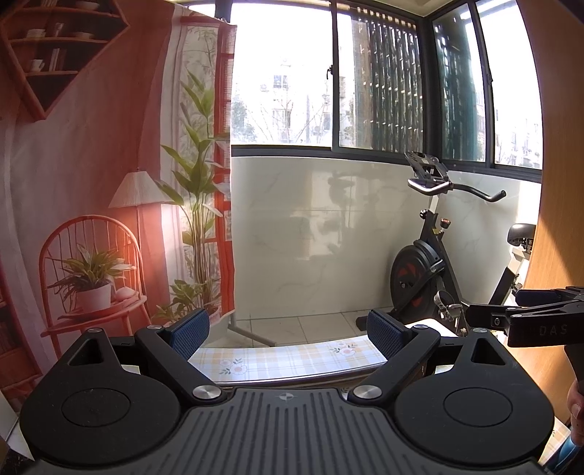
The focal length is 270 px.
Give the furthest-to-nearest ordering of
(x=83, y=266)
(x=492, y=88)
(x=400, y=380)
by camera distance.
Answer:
(x=492, y=88), (x=83, y=266), (x=400, y=380)

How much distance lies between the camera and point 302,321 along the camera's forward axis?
5.604 feet

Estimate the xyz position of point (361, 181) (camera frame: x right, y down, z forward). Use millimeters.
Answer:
(453, -404, 1582)

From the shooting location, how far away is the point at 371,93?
1.613m

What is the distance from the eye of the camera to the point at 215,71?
1031mm

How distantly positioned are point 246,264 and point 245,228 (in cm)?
21.4

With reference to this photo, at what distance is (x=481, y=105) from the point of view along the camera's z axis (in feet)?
3.872

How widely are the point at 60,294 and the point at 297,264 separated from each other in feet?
4.217

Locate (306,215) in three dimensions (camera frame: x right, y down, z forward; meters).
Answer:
(0.109, -0.190, 1.584)

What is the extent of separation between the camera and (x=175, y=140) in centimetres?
96.1

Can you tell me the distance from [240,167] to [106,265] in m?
0.891

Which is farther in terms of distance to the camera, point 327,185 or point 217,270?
point 327,185

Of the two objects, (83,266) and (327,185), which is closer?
(83,266)

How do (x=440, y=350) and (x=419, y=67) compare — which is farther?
(x=419, y=67)

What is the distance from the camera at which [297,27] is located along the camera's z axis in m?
1.362

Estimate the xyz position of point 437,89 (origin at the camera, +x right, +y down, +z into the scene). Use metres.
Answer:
(1.115, -1.169, 1.545)

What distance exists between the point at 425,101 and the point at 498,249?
119.3 centimetres

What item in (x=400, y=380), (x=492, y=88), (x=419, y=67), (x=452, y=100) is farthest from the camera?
(x=419, y=67)

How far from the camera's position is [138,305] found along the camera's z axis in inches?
37.21

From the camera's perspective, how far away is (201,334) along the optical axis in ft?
0.414

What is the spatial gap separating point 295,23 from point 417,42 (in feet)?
3.193

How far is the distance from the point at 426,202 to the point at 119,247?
69.28 inches

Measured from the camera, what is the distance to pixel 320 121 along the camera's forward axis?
1.580 m
